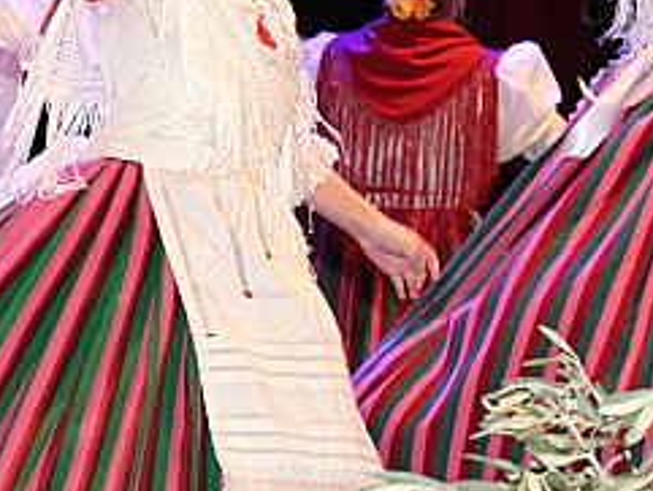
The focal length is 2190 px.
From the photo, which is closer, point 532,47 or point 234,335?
point 234,335

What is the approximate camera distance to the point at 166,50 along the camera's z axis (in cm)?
277

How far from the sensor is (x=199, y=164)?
273cm

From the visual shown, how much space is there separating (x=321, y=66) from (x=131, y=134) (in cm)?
188

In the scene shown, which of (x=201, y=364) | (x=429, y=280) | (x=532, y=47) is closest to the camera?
(x=201, y=364)

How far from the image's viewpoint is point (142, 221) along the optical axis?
2.71 metres

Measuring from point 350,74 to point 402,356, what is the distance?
61.3 inches

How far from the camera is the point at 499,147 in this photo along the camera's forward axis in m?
4.59

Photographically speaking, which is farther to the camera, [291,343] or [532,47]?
[532,47]

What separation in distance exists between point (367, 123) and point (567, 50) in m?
2.60

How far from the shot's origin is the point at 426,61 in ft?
14.7

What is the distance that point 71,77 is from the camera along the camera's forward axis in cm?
286

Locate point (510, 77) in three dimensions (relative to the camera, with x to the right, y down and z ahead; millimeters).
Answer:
(380, -347, 4553)

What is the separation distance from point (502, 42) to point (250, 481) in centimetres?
450

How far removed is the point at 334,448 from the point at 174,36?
1.85ft

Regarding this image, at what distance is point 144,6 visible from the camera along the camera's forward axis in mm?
2776

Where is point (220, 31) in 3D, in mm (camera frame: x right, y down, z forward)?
(-135, -274, 2799)

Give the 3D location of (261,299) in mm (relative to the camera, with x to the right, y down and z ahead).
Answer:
(-80, 67, 2699)

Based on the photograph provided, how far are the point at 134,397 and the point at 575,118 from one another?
98cm

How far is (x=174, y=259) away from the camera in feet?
8.76

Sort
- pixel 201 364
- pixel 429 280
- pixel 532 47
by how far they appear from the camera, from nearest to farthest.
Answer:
pixel 201 364, pixel 429 280, pixel 532 47

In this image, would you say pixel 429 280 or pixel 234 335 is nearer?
pixel 234 335

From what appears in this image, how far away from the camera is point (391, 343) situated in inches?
122
